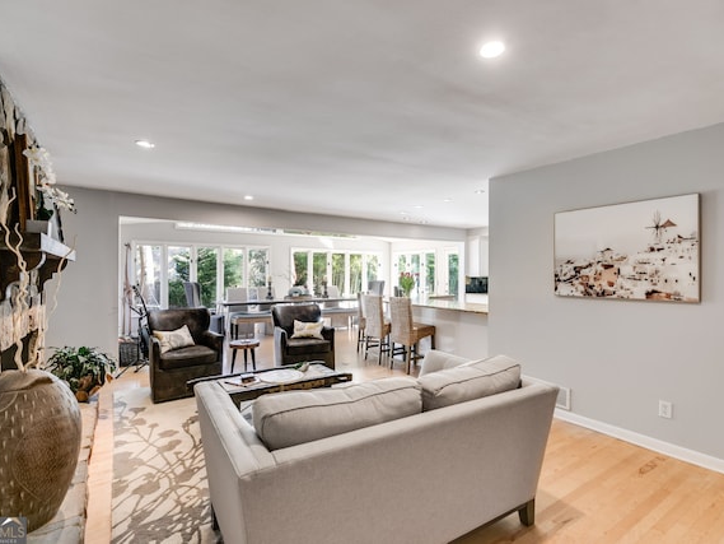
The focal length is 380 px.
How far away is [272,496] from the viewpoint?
1.26 meters

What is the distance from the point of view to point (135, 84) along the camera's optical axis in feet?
6.98

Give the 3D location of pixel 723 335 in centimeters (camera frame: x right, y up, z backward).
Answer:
(258, -45, -278)

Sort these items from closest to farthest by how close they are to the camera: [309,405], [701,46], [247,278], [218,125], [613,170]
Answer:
[309,405]
[701,46]
[218,125]
[613,170]
[247,278]

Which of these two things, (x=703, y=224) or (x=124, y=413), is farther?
(x=124, y=413)

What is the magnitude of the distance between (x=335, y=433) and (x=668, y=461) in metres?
2.89

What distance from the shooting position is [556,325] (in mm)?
3723

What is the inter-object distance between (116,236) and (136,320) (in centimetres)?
350

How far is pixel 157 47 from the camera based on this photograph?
177 centimetres

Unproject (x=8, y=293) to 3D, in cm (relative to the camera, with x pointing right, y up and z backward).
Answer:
(-205, -12, -214)

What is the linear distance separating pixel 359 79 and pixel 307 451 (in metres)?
1.87

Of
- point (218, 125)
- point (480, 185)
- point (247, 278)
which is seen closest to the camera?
point (218, 125)

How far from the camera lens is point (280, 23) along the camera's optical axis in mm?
1607

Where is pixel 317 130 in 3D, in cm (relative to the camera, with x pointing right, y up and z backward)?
(-34, 107, -287)

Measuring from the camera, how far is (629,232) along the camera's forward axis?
3194 mm

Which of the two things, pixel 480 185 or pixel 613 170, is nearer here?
pixel 613 170

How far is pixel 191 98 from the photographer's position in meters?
2.32

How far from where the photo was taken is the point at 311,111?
252 centimetres

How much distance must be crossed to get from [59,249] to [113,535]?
1.68 meters

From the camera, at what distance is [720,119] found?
269 cm

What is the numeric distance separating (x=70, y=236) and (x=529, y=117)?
5.21 metres

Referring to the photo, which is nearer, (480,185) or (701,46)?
(701,46)

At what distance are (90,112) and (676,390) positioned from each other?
186 inches
